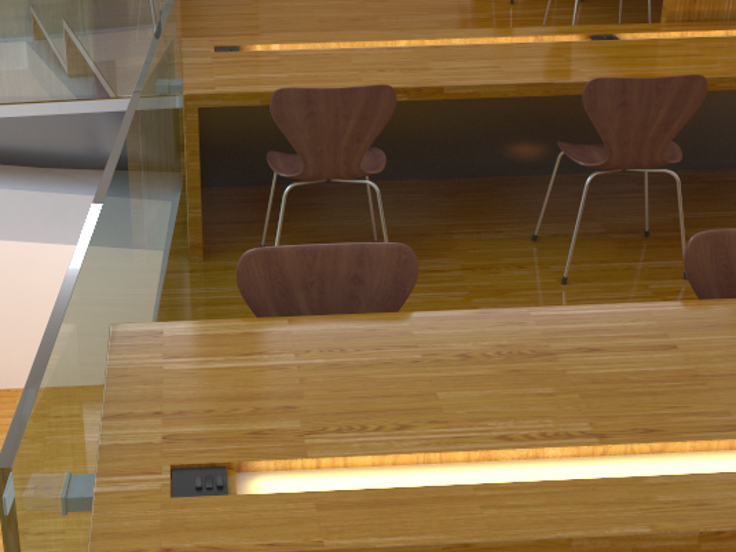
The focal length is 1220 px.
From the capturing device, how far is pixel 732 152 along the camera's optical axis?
5121 mm

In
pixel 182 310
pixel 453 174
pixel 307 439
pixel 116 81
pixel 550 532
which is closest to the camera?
pixel 550 532

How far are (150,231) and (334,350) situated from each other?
1.38 m

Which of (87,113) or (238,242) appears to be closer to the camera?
(238,242)

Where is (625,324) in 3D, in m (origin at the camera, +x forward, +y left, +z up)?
(2.51, -0.51, -0.10)

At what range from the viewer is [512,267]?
4210 millimetres

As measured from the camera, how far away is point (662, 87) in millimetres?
3852

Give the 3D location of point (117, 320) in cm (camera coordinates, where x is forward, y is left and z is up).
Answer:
(283, 59, -10)

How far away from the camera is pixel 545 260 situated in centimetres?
427

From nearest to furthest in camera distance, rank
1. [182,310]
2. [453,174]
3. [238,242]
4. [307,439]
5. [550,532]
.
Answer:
1. [550,532]
2. [307,439]
3. [182,310]
4. [238,242]
5. [453,174]

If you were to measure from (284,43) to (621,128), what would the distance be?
133 centimetres

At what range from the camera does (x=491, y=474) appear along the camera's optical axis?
2049 mm

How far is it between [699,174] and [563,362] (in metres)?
2.95

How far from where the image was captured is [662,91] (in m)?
3.86

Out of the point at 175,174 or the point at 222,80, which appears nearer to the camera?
the point at 222,80

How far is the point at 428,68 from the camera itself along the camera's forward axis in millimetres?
4240

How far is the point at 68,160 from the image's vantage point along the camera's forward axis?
496 centimetres

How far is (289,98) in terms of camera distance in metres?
3.69

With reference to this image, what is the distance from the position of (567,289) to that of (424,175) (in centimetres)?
109

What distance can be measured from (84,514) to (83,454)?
0.38 ft

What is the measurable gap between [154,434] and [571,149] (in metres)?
2.43

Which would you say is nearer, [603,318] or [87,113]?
[603,318]

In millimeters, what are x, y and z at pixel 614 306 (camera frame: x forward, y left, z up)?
(2584, -503, -61)
